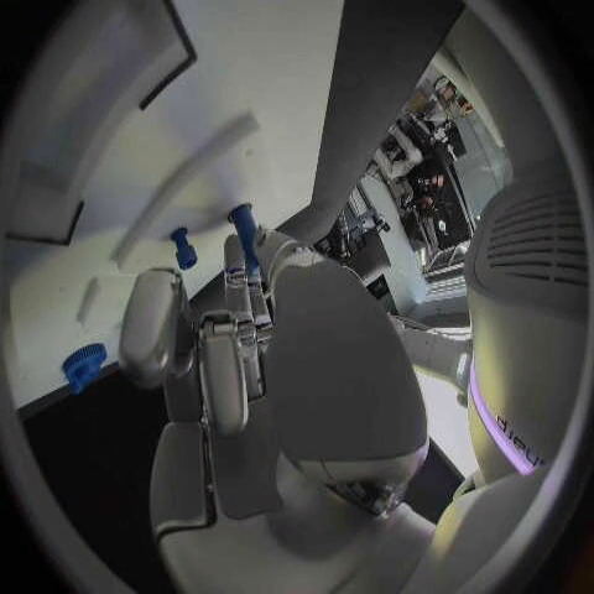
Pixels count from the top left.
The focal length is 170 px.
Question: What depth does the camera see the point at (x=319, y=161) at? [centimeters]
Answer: 14.5 centimeters.

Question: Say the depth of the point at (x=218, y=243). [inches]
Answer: 5.9 inches.

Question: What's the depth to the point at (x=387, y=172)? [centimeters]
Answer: 194.3 centimeters.

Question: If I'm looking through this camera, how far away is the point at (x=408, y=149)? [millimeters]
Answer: 1466 millimeters.

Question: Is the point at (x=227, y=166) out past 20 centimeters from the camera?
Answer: No.

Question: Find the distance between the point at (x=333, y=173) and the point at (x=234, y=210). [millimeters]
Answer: 140 millimeters.

